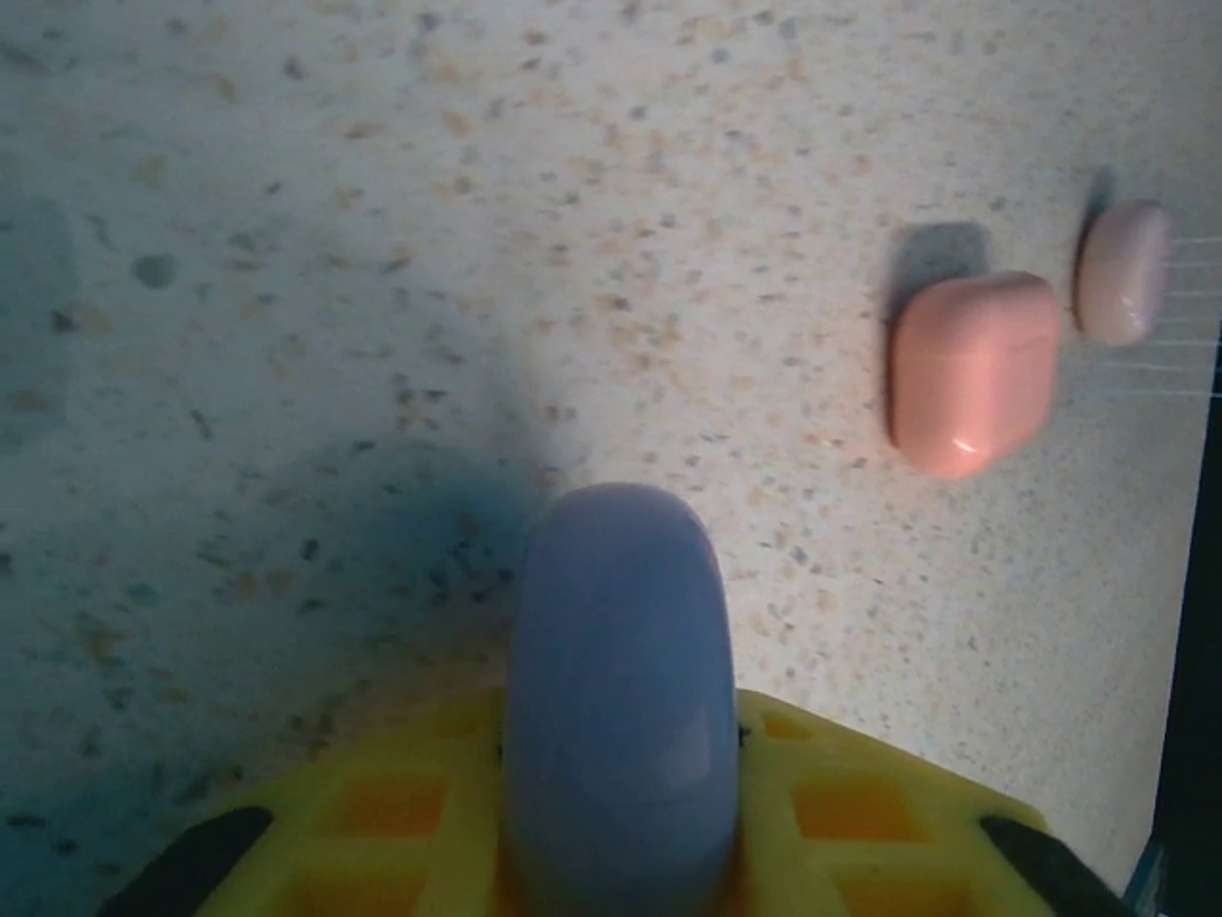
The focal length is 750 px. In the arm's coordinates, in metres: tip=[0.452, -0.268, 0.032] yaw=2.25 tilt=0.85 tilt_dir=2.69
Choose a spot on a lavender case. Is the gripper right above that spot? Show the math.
Lavender case: at (621, 669)
Spot straight below the gripper: (531, 685)
Offset right in the picture: about -0.020 m, after correcting for the viewing angle (in raw pixels, the point is right of the landing spot)
Offset up in the picture: about 0.021 m
Picture right, in the arm's axes = (cos(yaw), sin(yaw)) = (cos(2.25), sin(2.25)) = (-0.628, 0.778)
Picture up, in the arm's axes = (-sin(yaw), cos(yaw)) = (-0.778, -0.628)
Move = offset right * picture right + offset up * picture up = -0.020 * (-0.628, 0.778) + 0.021 * (-0.778, -0.628) = (-0.004, -0.029) m
New position = tip + move = (0.452, -0.268) + (-0.004, -0.029) = (0.448, -0.297) m
Length of the move = sqrt((-0.004)^2 + (-0.029)^2) = 0.029 m
Lined up (within 0.02 m)? 0.029 >= 0.02, so no
